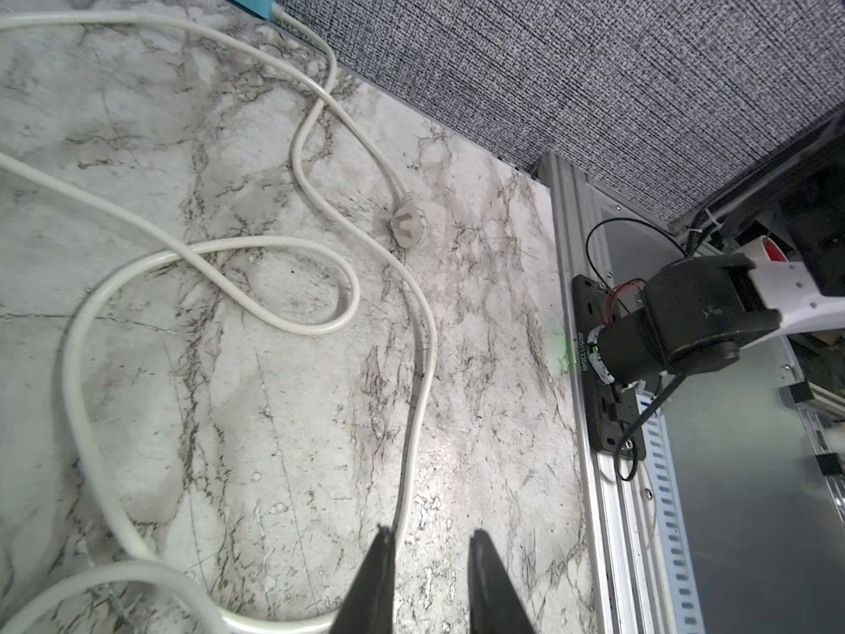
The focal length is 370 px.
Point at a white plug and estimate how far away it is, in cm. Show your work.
Pixel: (407, 224)
Endpoints: (398, 207), (418, 244)
Apparent size = sqrt((418 - 398)^2 + (244 - 207)^2) = 42 px
True size: about 3.6 cm
Depth = focal length * true size / apparent size = 370 * 3.6 / 42 = 31.7 cm
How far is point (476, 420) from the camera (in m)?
0.309
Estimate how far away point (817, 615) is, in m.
0.430
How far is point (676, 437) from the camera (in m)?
0.429
